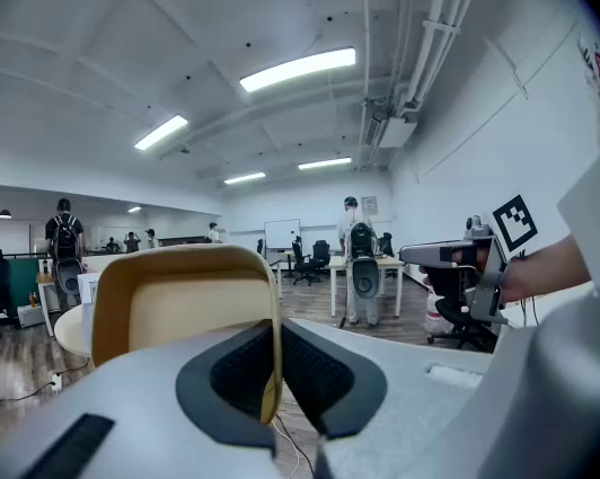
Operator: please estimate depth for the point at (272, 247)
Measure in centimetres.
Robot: ~589.2 centimetres
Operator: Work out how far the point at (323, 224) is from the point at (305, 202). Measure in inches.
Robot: ~37.7 inches
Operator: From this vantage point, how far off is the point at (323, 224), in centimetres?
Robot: ~555.1 centimetres
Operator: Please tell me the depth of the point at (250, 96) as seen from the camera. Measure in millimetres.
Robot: ~2419 millimetres
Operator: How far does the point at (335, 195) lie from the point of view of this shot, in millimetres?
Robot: ~5414 millimetres
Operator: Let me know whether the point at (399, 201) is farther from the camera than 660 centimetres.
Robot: no
